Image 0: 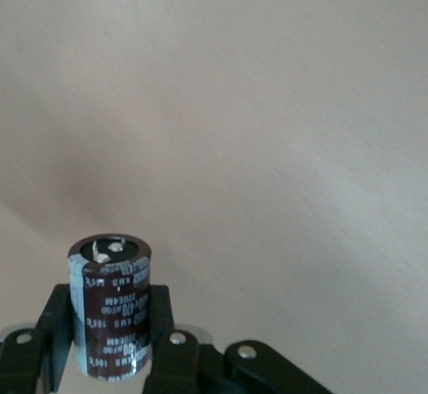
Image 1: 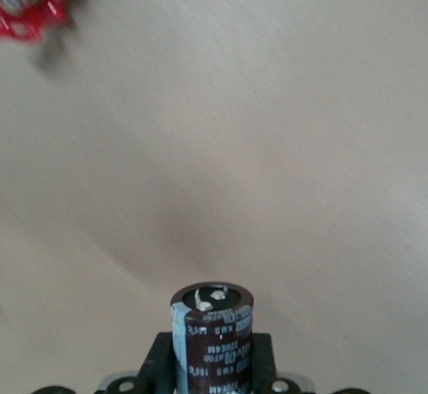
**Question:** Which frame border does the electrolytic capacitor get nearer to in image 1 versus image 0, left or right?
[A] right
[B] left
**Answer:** A

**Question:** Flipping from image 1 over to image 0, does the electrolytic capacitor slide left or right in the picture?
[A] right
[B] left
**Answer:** B

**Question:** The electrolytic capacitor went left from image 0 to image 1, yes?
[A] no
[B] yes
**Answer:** A

